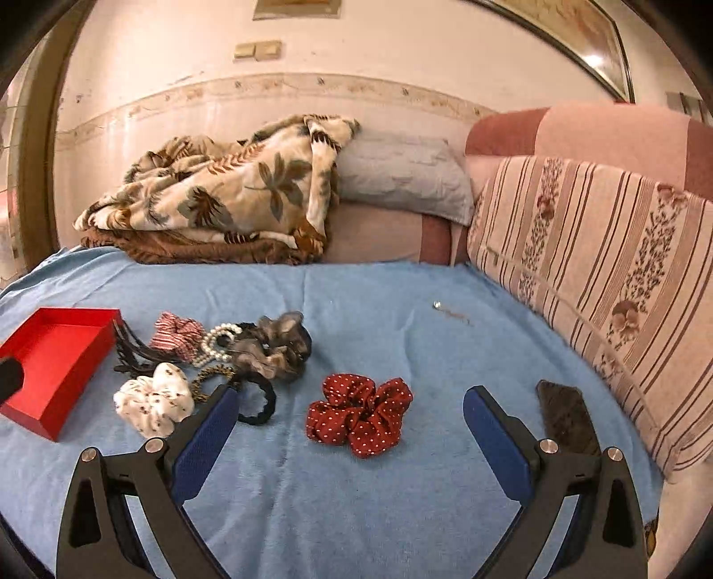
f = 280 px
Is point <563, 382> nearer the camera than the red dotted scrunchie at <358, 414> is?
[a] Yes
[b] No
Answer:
b
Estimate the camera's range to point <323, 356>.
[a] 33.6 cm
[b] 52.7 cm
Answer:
a
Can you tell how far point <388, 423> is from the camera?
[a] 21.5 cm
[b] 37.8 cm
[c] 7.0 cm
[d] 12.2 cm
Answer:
a
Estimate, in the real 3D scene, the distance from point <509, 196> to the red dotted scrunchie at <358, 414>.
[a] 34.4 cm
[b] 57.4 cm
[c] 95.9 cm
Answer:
b
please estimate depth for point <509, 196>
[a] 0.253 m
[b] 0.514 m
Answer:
b
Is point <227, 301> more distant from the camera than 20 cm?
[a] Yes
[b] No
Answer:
a
